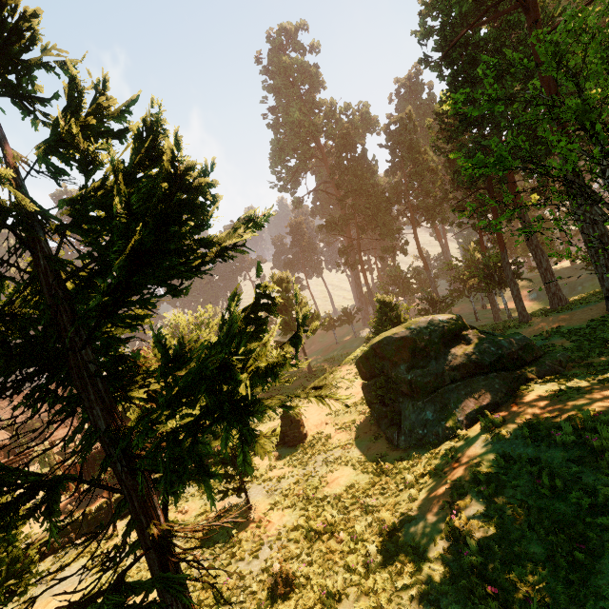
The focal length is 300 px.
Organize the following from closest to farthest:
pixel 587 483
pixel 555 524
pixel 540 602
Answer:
pixel 540 602 → pixel 555 524 → pixel 587 483

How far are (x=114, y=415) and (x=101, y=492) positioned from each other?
19.3 metres

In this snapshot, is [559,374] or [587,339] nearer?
[559,374]

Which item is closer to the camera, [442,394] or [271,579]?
[271,579]

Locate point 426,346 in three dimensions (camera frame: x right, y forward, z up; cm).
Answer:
(528, 1316, -183)

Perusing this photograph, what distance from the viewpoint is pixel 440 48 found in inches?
959

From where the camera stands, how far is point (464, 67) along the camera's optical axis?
2391 cm

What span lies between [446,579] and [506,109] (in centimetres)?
3000

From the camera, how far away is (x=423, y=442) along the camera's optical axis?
12070 mm

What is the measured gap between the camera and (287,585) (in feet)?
26.8

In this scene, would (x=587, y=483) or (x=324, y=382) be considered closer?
(x=324, y=382)

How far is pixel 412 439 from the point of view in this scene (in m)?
12.7

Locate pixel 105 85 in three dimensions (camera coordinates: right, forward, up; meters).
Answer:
(-3.44, 5.26, 3.79)

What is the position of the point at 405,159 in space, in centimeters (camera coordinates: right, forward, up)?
(1407, 4228, 2015)

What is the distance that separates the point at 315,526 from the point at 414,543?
356 centimetres

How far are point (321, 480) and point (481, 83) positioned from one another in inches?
1156

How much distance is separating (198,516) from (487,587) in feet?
37.8

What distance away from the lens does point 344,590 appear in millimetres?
7598

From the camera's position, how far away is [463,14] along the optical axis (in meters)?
24.6

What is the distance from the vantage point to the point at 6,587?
8.19m

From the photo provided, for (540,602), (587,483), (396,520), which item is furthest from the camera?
(396,520)

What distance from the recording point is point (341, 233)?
49281mm

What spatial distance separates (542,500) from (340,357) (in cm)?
2914
